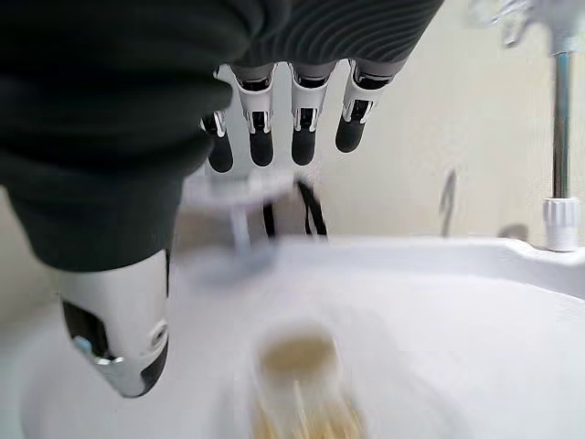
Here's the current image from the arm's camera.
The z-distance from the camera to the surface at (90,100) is 4.0 cm.
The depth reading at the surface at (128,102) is 4.2 cm.
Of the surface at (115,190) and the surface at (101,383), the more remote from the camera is the surface at (101,383).
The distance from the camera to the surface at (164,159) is 5.0 cm.
